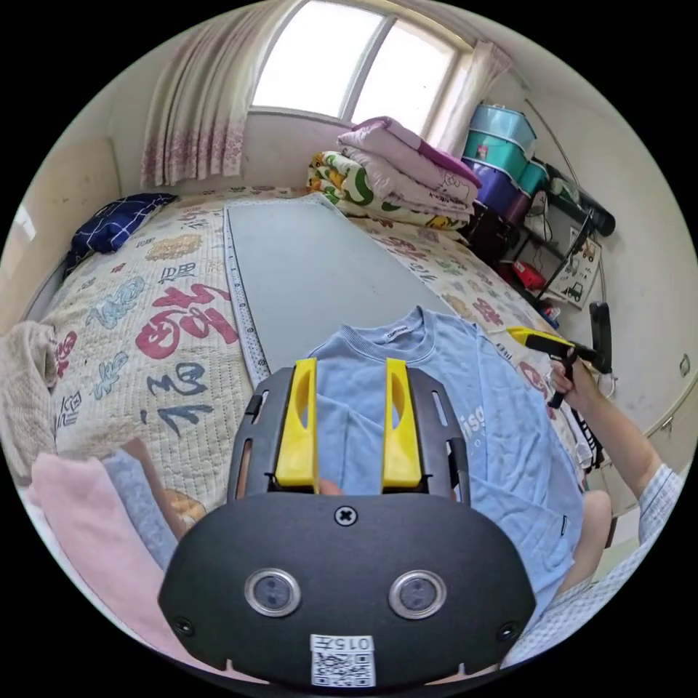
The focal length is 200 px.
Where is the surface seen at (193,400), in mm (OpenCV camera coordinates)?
(-237, 67, 251)

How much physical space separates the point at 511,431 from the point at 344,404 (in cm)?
35.2

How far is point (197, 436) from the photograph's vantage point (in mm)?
227

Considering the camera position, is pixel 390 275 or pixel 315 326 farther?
pixel 390 275

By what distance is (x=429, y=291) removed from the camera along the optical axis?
0.590 meters

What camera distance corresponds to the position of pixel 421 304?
52.4 centimetres

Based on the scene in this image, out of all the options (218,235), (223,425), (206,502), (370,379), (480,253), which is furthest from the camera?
(480,253)

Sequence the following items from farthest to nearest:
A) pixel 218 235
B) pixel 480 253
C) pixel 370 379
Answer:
1. pixel 480 253
2. pixel 218 235
3. pixel 370 379

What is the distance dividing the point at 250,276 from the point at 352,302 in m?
0.247

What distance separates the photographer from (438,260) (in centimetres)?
85.1

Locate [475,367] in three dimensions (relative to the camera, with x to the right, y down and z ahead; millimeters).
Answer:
(289, 27, 418)

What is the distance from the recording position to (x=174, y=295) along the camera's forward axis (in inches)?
13.52

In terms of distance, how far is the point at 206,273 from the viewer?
41.2cm

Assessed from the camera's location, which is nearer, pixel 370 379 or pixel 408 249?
pixel 370 379

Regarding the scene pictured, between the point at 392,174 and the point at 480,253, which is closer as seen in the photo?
the point at 392,174

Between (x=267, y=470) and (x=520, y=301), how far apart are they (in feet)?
4.869

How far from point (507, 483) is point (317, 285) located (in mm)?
562

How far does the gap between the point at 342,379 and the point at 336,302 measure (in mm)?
189

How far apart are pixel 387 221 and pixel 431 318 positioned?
860mm

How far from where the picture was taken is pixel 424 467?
0.208ft

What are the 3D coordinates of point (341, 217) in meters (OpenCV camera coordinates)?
(-0.043, -0.686, 0.875)

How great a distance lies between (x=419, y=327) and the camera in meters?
0.450

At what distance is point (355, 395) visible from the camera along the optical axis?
1.015 feet
